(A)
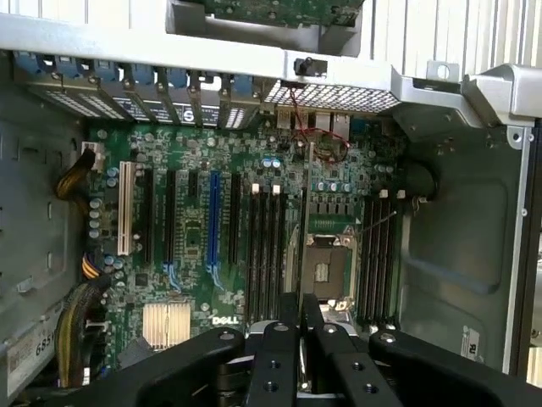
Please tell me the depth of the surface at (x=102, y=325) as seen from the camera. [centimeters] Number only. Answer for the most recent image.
32.0
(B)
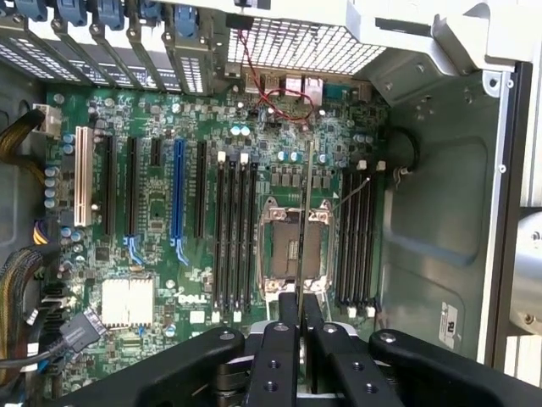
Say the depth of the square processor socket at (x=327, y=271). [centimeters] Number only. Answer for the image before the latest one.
36.2
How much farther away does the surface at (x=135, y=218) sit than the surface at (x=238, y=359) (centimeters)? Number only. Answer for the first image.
22.3
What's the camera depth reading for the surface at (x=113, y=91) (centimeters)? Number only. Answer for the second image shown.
30.3
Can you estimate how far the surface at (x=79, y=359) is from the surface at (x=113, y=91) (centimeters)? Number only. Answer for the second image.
25.4
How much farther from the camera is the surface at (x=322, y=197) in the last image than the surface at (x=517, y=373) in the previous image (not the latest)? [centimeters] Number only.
10.3
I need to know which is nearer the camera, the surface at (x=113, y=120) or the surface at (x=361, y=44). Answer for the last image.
surface at (x=361, y=44)
